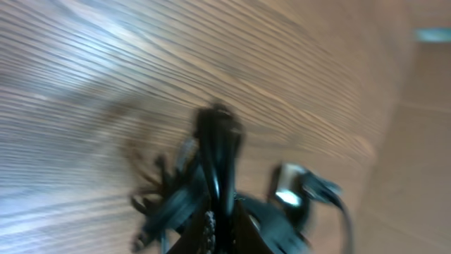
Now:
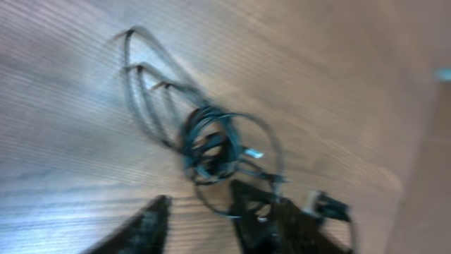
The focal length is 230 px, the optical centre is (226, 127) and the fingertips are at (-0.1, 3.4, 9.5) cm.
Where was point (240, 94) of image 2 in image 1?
[201, 63]
